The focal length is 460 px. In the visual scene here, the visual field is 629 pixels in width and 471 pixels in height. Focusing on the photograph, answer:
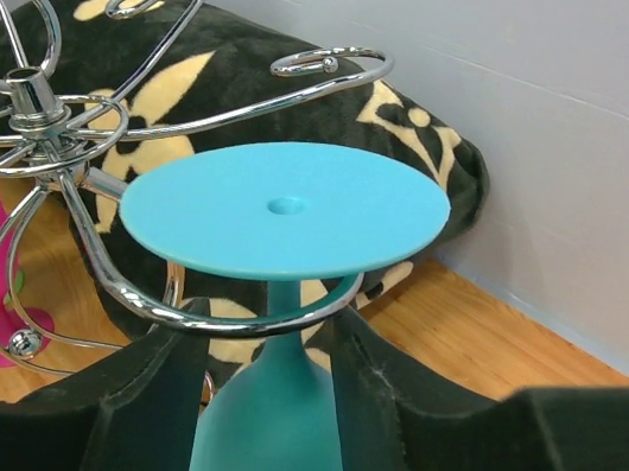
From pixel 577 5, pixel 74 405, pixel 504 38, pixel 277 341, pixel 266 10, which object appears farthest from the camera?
pixel 266 10

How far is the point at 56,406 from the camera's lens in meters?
0.06

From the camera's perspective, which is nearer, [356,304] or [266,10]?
[356,304]

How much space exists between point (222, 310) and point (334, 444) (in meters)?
0.20

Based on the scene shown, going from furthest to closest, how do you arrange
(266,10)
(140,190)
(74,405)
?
(266,10) → (140,190) → (74,405)

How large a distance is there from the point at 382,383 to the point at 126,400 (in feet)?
0.14

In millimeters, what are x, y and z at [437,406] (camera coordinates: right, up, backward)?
(18, -25, -68)

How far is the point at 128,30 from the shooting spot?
44.7 centimetres

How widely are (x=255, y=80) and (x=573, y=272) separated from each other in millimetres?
379

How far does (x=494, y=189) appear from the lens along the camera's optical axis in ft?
1.70

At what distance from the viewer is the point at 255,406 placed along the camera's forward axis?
0.13 metres

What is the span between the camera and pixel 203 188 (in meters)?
0.11

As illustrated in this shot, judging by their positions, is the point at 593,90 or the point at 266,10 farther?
the point at 266,10

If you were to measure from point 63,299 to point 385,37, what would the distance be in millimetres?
467

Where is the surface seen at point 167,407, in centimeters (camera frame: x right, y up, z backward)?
(-3.2, -3.7, -9.7)

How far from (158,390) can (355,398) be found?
0.04 m

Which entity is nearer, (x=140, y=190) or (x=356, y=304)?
(x=140, y=190)

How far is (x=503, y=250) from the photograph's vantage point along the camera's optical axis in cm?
54.3

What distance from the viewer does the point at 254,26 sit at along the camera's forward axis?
47.8 cm

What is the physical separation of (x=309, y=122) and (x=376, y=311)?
251 mm

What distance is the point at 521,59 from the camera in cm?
44.3

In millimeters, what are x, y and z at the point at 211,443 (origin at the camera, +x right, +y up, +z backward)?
(-31, -64, -137)

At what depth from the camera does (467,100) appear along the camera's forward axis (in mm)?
497
